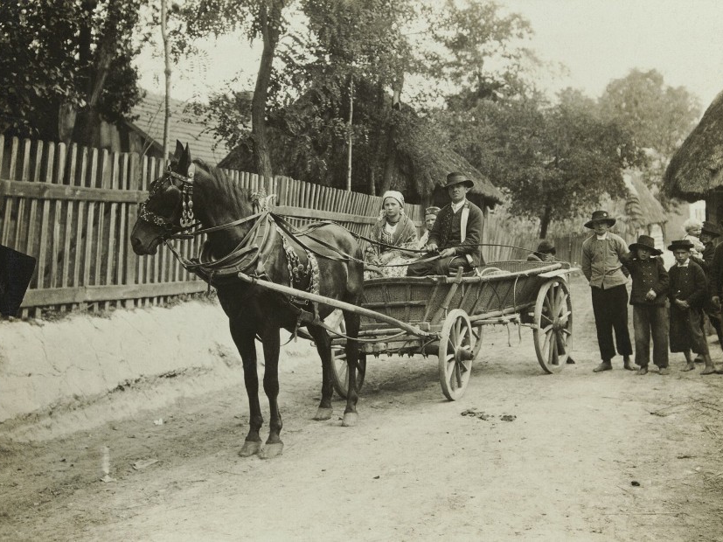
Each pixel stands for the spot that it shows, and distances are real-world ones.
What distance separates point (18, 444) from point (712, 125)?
1058cm

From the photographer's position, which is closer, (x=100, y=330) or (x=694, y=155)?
(x=100, y=330)

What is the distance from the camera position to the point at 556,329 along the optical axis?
8.06 meters

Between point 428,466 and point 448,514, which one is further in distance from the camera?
point 428,466

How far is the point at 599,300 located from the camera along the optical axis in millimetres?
8252

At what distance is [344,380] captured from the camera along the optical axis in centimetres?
722

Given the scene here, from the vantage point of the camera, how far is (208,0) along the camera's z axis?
1201cm

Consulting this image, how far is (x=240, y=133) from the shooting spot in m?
13.5

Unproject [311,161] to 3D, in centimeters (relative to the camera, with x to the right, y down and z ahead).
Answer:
(-113, -250, 1499)

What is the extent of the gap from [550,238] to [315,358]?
16512mm

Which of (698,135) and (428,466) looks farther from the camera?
(698,135)

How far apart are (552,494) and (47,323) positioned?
453 cm

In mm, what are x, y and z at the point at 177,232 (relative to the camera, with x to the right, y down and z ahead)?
(-1314, -279, 4721)

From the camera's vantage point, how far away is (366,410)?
254 inches

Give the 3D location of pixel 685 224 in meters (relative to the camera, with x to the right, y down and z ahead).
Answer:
(4.78, -0.69, 9.70)

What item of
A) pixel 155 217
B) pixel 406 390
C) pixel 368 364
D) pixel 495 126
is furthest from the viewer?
pixel 495 126

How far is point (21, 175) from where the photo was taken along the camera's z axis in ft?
19.3

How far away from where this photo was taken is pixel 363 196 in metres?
12.6

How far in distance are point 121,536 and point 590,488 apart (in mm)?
2730

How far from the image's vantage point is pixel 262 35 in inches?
501

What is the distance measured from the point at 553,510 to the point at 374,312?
257 centimetres

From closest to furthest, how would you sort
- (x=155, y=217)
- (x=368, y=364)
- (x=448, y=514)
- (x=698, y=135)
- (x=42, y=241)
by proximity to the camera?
(x=448, y=514), (x=155, y=217), (x=42, y=241), (x=368, y=364), (x=698, y=135)

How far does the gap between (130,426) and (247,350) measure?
1698mm
